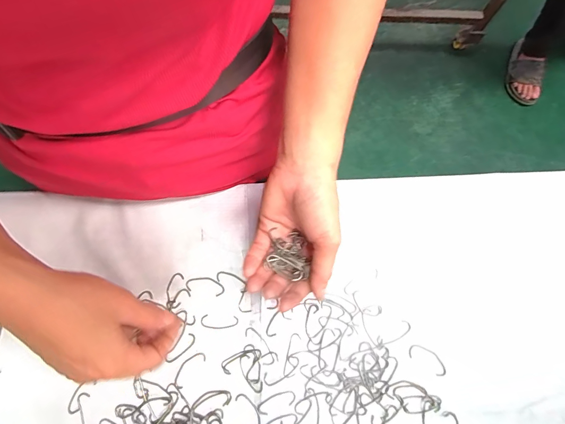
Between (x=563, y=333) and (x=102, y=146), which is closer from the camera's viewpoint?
(x=102, y=146)

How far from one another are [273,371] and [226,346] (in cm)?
5.1

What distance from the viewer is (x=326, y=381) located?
1.055 feet

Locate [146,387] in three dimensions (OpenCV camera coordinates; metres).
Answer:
(-0.129, 0.166, 0.320)

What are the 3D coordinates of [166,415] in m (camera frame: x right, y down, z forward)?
(-0.108, 0.190, 0.314)

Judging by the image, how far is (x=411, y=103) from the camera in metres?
1.271

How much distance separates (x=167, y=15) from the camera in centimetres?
17.7

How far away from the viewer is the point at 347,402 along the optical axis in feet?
1.044

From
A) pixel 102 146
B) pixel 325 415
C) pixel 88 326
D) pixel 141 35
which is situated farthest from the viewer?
pixel 325 415

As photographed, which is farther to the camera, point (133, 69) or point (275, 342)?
point (275, 342)

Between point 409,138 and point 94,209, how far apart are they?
114.0 cm

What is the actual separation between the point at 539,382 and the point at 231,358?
0.973 ft

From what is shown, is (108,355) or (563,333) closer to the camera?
(108,355)

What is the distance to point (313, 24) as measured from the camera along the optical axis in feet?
0.826

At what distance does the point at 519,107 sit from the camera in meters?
1.265

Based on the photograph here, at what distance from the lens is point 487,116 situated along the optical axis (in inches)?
51.39

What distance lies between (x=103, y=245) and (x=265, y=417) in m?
0.233

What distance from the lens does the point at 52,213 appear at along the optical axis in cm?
34.9

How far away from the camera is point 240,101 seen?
0.917ft

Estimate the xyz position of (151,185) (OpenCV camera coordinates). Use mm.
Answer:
(-115, -24, 295)

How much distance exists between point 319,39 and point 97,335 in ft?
0.845

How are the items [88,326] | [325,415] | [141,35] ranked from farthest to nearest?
[325,415], [88,326], [141,35]

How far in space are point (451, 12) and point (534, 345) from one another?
1.177 meters
